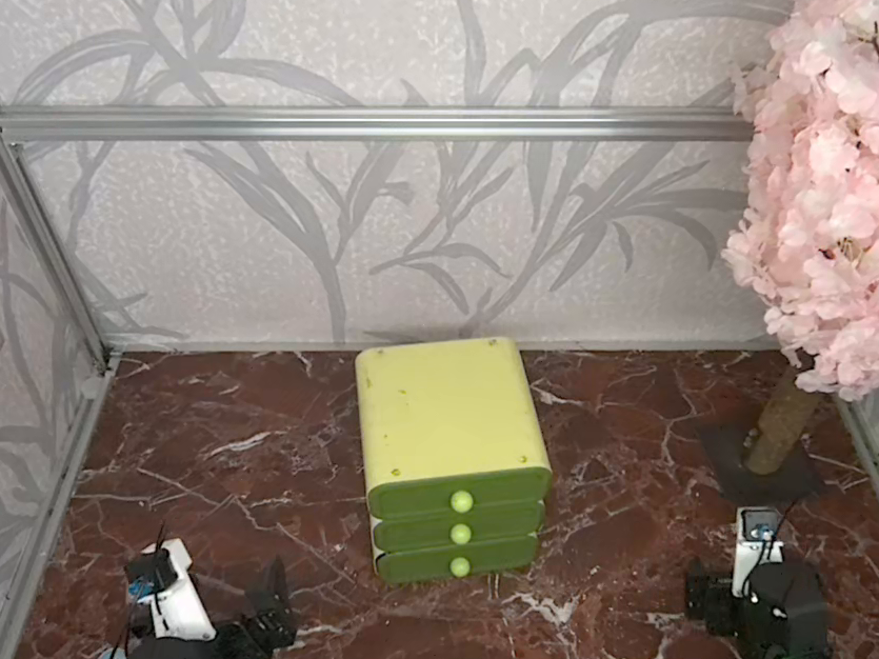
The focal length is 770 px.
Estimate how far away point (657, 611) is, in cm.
94.8
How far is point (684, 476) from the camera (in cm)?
108.3
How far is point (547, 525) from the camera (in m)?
1.029
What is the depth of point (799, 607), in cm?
66.4
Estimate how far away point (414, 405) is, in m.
0.861
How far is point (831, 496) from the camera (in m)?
1.061
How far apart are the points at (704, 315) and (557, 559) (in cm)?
50.3
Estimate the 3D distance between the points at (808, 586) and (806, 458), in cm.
46.5
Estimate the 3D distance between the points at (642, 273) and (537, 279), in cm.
15.9
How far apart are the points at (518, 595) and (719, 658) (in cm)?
24.6
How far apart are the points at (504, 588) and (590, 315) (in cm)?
48.6
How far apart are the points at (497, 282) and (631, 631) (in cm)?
54.6
